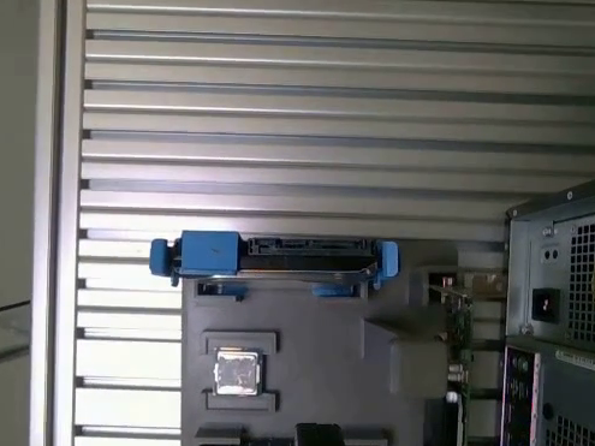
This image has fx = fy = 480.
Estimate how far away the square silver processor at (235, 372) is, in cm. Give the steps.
Real span: about 3.5 cm
Edge pixels: (214, 372), (260, 372)
Span in the image = 260 - 214 = 46 px
Distance from the camera = focal length * real span / span in the image = 480 * 3.5 / 46 = 36.5 cm
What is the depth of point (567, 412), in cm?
28.8
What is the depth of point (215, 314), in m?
0.37
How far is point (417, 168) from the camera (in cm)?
37.8
